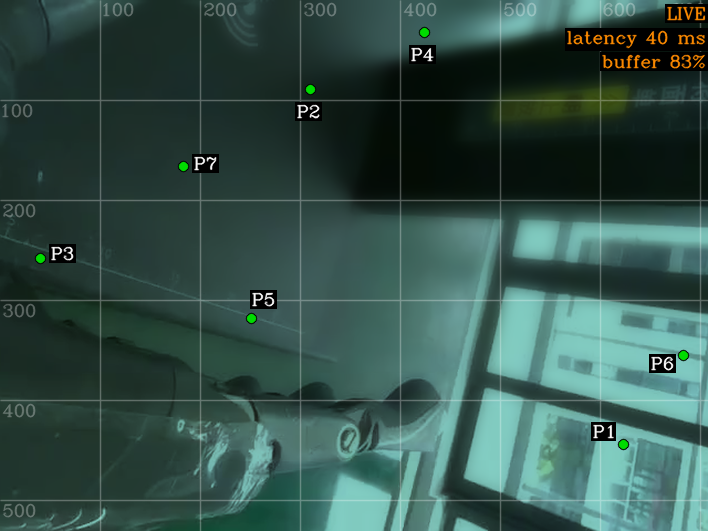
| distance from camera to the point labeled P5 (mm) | 348 |
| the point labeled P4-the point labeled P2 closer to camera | point labeled P2 |
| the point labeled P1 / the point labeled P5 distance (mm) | 2241 |
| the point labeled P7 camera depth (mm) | 285 |
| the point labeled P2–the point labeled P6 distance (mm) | 2310 |
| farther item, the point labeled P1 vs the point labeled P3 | point labeled P1 |
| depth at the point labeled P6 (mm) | 2112 |
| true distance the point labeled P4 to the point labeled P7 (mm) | 334 |
